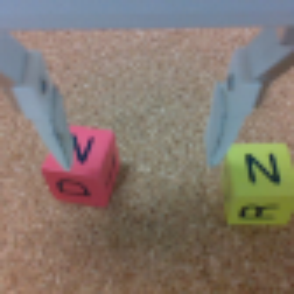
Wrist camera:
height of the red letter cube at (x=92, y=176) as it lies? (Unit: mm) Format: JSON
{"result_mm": 38}
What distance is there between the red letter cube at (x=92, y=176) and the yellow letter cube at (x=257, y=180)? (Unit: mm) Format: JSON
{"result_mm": 90}
